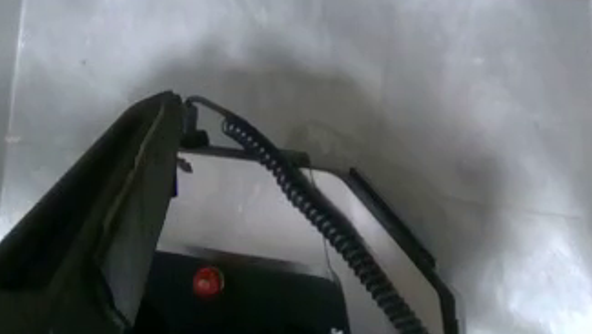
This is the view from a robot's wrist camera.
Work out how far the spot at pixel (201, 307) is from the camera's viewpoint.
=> 605 millimeters.
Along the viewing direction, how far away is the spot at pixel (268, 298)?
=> 576 millimeters.
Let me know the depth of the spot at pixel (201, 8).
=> 834 millimeters.
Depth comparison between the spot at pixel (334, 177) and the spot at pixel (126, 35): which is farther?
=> The spot at pixel (126, 35).
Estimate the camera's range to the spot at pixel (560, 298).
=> 700 millimeters.
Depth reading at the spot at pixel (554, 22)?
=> 682 millimeters.
